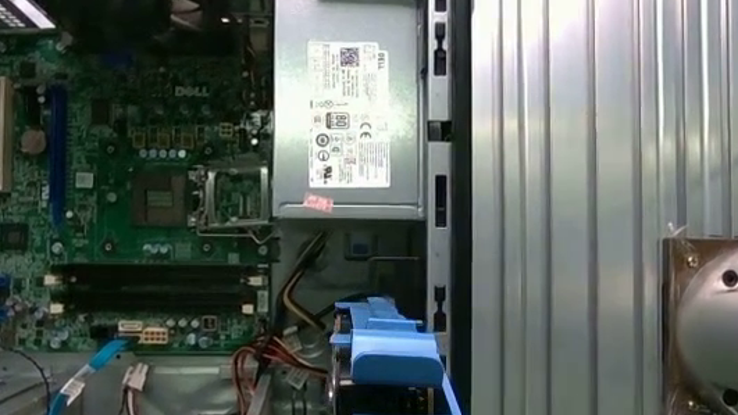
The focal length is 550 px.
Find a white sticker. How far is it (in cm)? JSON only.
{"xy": [350, 72], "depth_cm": 29.1}
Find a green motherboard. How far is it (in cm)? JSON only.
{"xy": [109, 215], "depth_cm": 42.2}
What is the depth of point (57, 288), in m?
0.41
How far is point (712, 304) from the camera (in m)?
0.43
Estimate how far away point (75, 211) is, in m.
0.42
